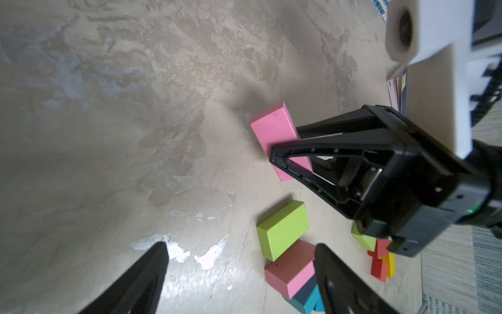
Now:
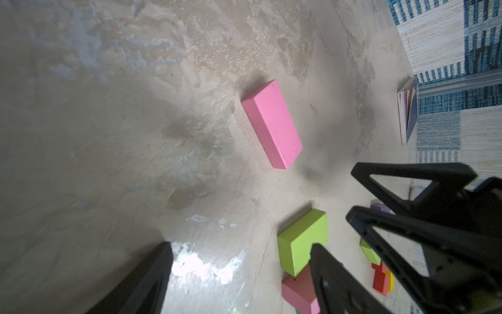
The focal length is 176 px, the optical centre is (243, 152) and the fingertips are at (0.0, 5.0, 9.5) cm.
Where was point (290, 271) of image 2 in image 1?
[269, 256]
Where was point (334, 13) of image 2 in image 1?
[304, 16]
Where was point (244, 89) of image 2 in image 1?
[213, 98]
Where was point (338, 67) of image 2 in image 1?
[313, 66]
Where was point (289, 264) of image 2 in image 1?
[267, 250]
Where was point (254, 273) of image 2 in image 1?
[235, 260]
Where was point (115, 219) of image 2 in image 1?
[103, 216]
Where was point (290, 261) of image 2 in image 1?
[268, 248]
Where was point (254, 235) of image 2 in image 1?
[232, 226]
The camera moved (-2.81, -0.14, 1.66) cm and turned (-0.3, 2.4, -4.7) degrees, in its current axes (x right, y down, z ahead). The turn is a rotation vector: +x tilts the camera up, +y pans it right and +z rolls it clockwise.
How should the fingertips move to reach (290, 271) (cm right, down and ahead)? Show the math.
In image 1: (269, 256)
Lens distortion: small
Corrected for the turn = (269, 256) rotated by (0.3, -2.4, 4.7) degrees = (253, 256)
Shift in x = 253 - 290 = -37 px
Pixels from centre = 253 - 243 = 10 px
Depth = (focal length * move right - pixels from centre * move ahead) / shift = (176 * (-2.81) - 10 * 1.66) / (-37) = (-494.56 - 16.6) / (-37) = -511.16 / (-37) = 13.8 cm
Right of the camera: about 3.7 cm
Down from the camera: about 8.7 cm
Offset = (right, down, depth) - fingertips = (3.7, 8.7, 13.8) - (0.0, 5.0, 9.5) = (3.7, 3.7, 4.3) cm
If I closed now, would that point be between the fingertips? no
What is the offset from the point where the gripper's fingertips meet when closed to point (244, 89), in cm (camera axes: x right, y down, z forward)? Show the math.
In image 1: (213, 98)
Lens distortion: small
Corrected for the turn = (213, 98) rotated by (0.3, -2.4, 4.7) degrees = (210, 94)
Shift in x = 210 - 244 = -34 px
Pixels from centre = 210 - 243 = -33 px
Depth = (focal length * move right - pixels from centre * move ahead) / shift = (176 * (-2.81) - (-33) * 1.66) / (-34) = (-494.56 - (-54.78)) / (-34) = -439.78 / (-34) = 12.9 cm
Right of the camera: about 0.1 cm
Down from the camera: about -4.4 cm
Offset = (right, down, depth) - fingertips = (0.1, -4.4, 12.9) - (0.0, 5.0, 9.5) = (0.1, -9.4, 3.4) cm
If I closed now, would that point be between the fingertips? no
